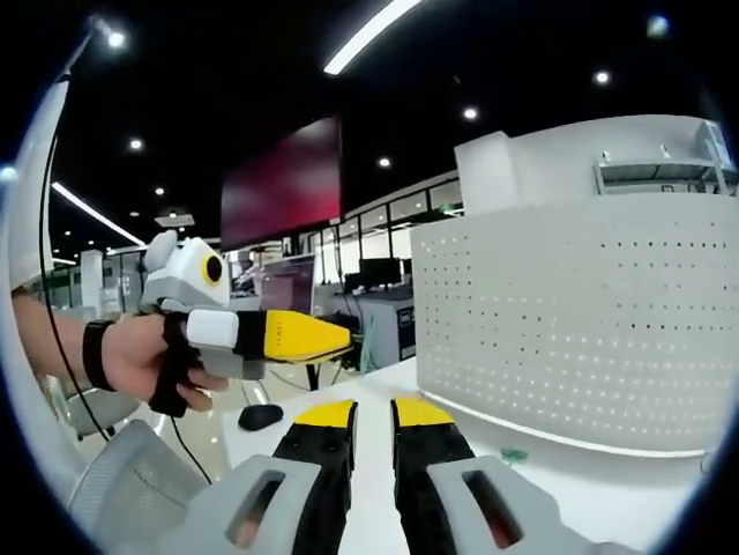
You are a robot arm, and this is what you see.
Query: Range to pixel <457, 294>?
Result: It's about 16.6 inches away.
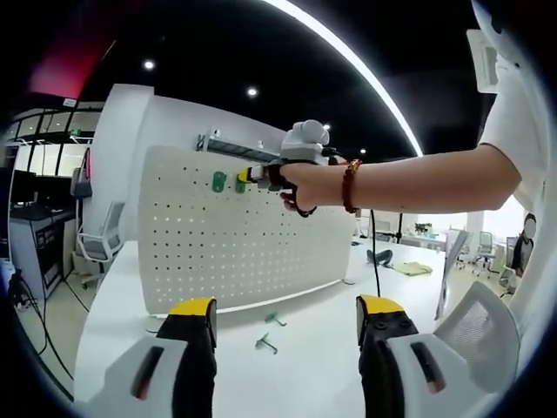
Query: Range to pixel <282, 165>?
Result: It's about 11.5 inches away.
